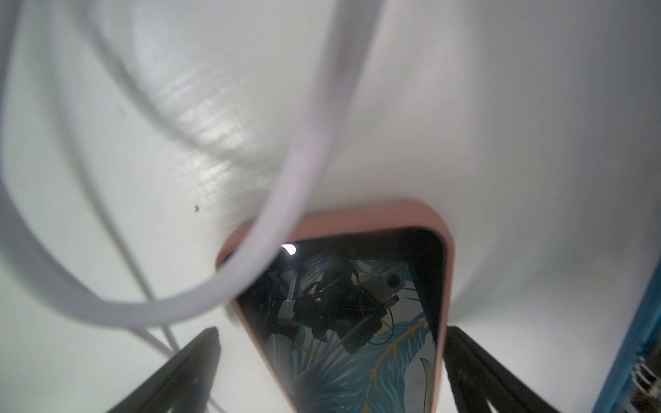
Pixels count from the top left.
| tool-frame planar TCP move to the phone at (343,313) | right by 4 mm, up by 19 mm |
